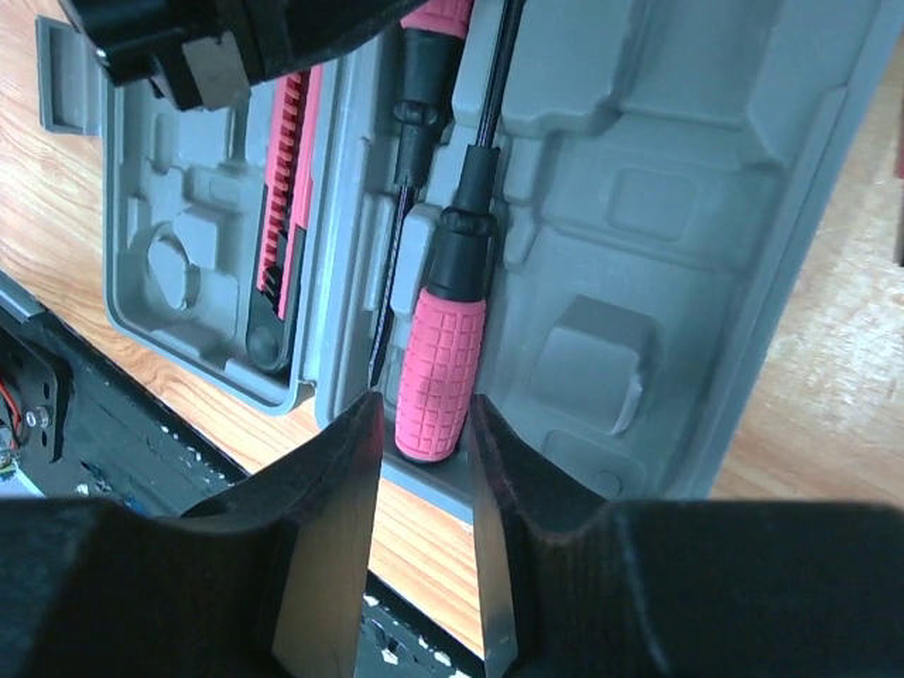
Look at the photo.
If you swept your eyes down from the top edge of the picture, which of the pink-handled screwdriver at x=447, y=332 or the thin black shaft at x=490, y=126 would you come to first?
Answer: the thin black shaft
If the photo were rotated 90 degrees clockwise, which would be further right: the thin screwdriver at x=438, y=27 or the pink-handled screwdriver at x=447, y=332?
Answer: the thin screwdriver
